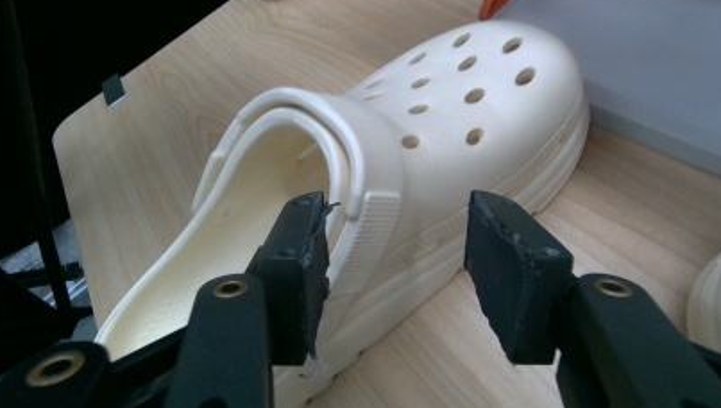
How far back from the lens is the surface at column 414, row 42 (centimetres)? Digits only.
28.9

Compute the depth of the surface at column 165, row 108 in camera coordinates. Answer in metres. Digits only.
0.348

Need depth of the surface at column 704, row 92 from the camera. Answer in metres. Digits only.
0.187

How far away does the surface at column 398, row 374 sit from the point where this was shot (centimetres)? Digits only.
17.4

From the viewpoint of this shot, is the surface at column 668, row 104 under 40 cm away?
yes

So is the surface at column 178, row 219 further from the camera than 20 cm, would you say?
yes

